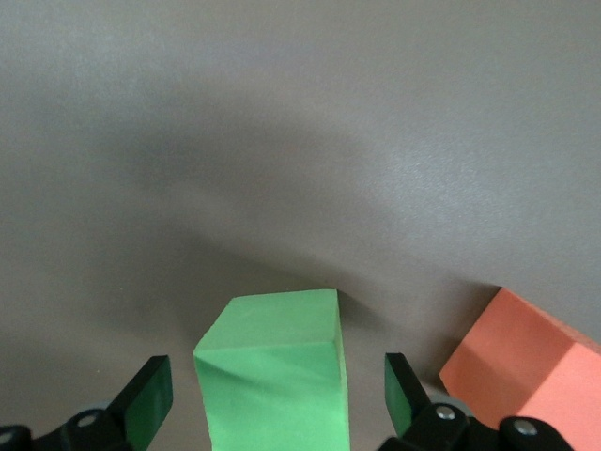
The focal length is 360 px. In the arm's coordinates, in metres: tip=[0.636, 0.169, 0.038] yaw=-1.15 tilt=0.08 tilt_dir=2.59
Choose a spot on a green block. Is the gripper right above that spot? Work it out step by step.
Green block: at (269, 357)
Where the gripper would land: (278, 359)
Gap right in the image: about -0.001 m
Gap up in the image: about 0.013 m
Image right, in the arm's axes = (cos(yaw), sin(yaw)) = (cos(-1.15), sin(-1.15)) = (0.408, -0.913)
Image up, in the arm's axes = (-sin(yaw), cos(yaw)) = (0.913, 0.408)
Move = gap right * image right + gap up * image up = -0.001 * (0.408, -0.913) + 0.013 * (0.913, 0.408) = (0.011, 0.006) m
New position = tip + move = (0.636, 0.169) + (0.011, 0.006) = (0.647, 0.175) m
Distance to move = sqrt(0.011^2 + 0.006^2) = 0.013 m
Lined up (within 0.02 m)? 0.013 < 0.02, so yes
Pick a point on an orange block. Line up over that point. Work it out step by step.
Orange block: at (522, 364)
Where the gripper would land: (278, 359)
Gap right in the image: about 0.107 m
Gap up in the image: about 0.001 m
Image right, in the arm's axes = (cos(yaw), sin(yaw)) = (cos(-1.15), sin(-1.15)) = (0.408, -0.913)
Image up, in the arm's axes = (-sin(yaw), cos(yaw)) = (0.913, 0.408)
Move = gap right * image right + gap up * image up = 0.107 * (0.408, -0.913) + 0.001 * (0.913, 0.408) = (0.045, -0.097) m
New position = tip + move = (0.636, 0.169) + (0.045, -0.097) = (0.681, 0.072) m
Distance to move = sqrt(0.045^2 + (-0.097)^2) = 0.107 m
Lined up already (within 0.02 m)? 0.107 >= 0.02, so no
